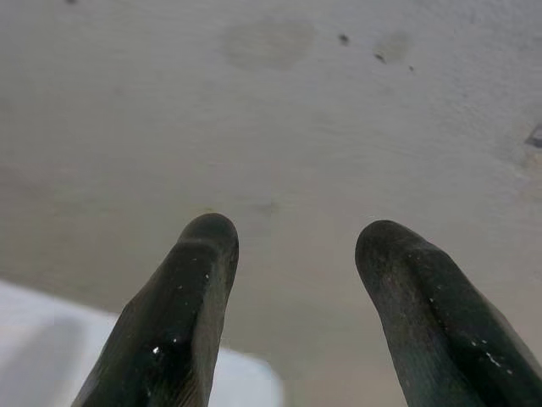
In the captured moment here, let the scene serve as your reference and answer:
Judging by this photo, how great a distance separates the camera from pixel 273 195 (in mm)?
383

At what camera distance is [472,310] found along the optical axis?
6.1 centimetres

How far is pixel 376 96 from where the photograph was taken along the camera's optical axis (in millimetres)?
312

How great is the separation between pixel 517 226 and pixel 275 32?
319 mm

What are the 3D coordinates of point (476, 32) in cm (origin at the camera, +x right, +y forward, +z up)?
(16.6, 27.6, 13.9)

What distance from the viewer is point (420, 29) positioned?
280 millimetres

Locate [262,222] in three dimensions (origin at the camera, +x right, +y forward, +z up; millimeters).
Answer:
(-12, 404, -22)

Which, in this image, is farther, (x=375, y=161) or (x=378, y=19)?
(x=375, y=161)

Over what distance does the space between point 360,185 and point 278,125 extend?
0.106 m

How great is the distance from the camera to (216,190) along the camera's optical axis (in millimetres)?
390

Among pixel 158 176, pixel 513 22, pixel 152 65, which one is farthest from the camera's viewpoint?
pixel 158 176

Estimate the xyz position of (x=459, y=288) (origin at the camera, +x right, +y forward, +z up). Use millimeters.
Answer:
(36, 66, -16)

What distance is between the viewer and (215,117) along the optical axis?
34.4cm

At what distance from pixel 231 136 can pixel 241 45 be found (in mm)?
87

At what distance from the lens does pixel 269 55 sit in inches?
12.06

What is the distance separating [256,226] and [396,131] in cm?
18.7

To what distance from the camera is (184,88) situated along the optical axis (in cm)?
33.4

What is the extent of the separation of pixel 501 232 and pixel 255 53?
0.318 m

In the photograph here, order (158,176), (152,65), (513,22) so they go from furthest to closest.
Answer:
(158,176) → (152,65) → (513,22)

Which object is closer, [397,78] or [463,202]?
[397,78]

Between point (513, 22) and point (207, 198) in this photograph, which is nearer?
point (513, 22)

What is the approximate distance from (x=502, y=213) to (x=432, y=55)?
0.609 feet

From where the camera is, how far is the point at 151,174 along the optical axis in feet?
1.284
